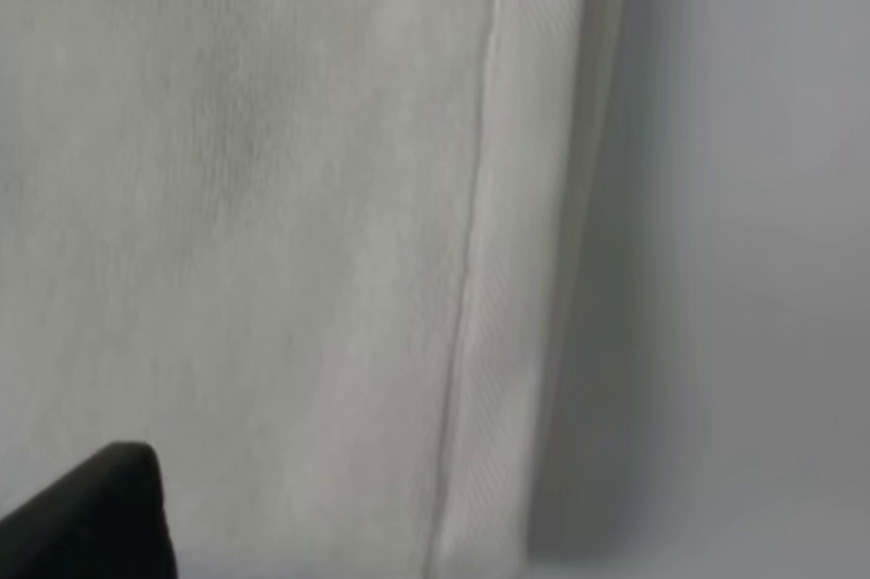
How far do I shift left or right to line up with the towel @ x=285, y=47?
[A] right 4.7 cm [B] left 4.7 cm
B
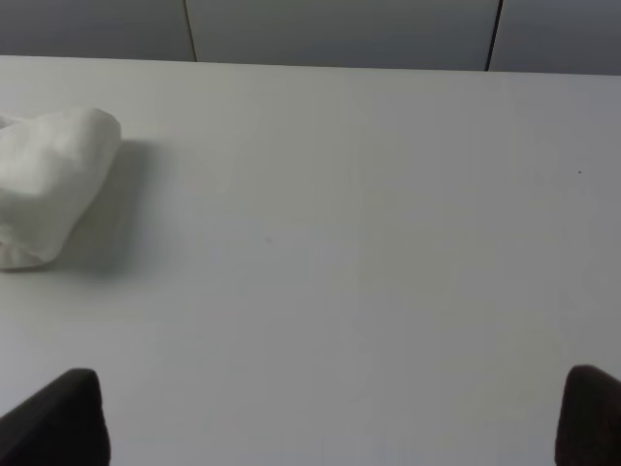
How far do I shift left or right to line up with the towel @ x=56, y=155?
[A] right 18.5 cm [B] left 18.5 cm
B
